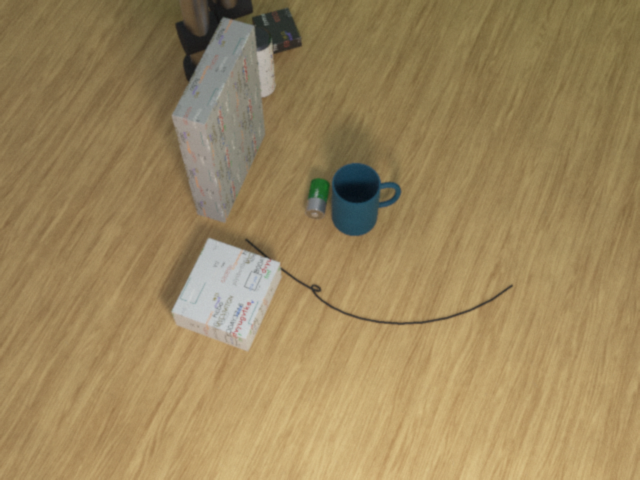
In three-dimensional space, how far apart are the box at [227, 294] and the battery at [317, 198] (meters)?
Approximately 0.23 meters
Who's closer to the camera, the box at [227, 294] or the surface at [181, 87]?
The box at [227, 294]
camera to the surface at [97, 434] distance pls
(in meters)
Approximately 1.28 meters
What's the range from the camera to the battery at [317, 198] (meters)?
Approximately 1.43 meters
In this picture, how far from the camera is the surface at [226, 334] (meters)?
Approximately 1.30 meters
